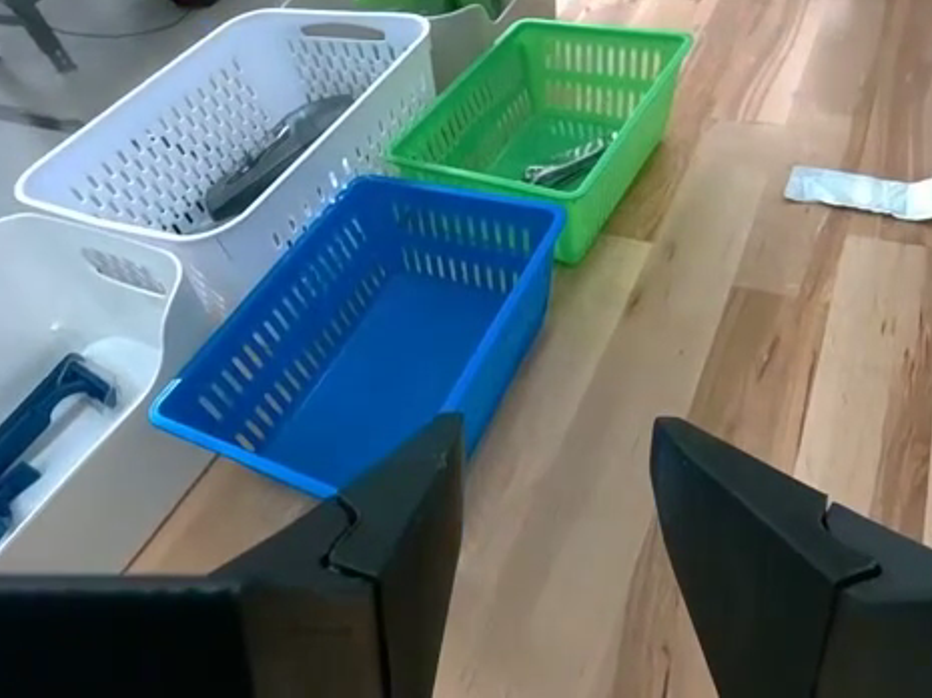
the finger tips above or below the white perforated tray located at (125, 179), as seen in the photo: Below
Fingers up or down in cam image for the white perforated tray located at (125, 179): Up
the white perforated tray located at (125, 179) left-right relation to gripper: Left
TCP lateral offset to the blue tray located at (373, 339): Left by 2.9 inches
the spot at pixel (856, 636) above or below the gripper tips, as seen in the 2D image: Below
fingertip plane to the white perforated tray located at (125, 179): 10.6 inches
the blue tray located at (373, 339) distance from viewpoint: 12.6 inches
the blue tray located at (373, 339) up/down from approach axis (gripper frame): Down by 2.1 inches
